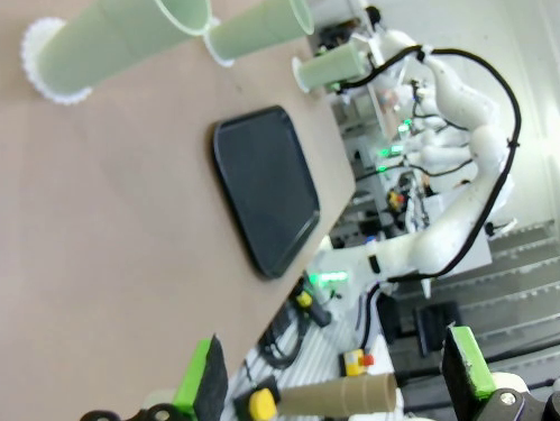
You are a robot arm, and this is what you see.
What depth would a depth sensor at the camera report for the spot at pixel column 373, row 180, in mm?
~2504 mm
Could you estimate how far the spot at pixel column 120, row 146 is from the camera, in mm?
~423 mm
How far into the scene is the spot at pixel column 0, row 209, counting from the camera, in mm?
~279 mm
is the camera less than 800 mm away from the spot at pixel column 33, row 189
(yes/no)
yes
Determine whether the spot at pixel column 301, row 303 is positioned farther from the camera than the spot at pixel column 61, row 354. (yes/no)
yes
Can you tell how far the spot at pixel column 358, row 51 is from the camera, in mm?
~987 mm
